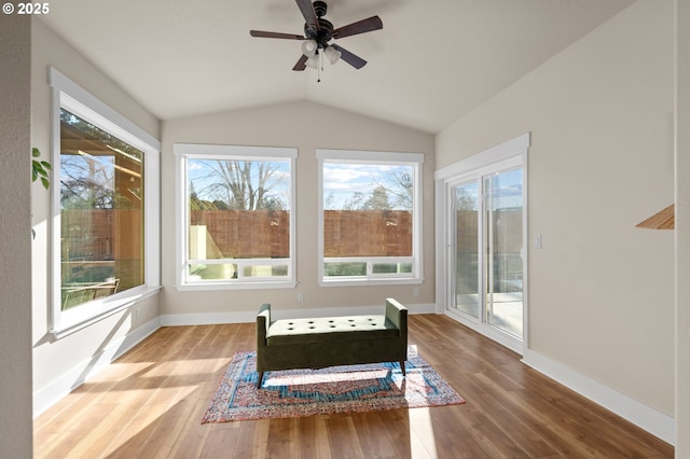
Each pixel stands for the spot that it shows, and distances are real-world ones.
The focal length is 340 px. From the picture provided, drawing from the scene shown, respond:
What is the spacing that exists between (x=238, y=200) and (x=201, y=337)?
1.90m

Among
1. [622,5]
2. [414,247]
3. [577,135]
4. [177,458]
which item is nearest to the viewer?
[177,458]

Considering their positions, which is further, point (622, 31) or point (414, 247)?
point (414, 247)

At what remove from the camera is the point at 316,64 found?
2754 millimetres

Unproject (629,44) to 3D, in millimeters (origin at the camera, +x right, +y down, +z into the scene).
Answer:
(1969, -1282, 2332)

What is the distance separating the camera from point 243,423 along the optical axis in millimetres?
2285

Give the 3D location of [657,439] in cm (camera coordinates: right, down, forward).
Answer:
(195, 131, 211)

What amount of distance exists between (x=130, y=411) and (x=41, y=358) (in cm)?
76

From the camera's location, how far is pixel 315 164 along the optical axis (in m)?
4.94

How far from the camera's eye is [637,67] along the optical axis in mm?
2287

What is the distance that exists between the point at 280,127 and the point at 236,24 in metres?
2.00

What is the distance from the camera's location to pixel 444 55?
3215mm

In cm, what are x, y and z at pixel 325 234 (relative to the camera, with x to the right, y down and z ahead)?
(-30, 7, 502)

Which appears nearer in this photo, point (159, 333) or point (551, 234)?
point (551, 234)

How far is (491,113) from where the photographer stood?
3873 millimetres

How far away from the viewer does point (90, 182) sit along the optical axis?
3.24 m

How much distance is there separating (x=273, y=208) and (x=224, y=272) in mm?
1137

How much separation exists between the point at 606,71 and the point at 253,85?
3.51 meters

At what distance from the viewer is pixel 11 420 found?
2.66 ft

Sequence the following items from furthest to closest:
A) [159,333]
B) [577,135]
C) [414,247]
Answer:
[414,247] → [159,333] → [577,135]

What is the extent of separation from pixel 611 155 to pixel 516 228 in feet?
4.28

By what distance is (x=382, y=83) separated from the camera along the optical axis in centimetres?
398

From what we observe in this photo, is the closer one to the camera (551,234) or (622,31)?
(622,31)
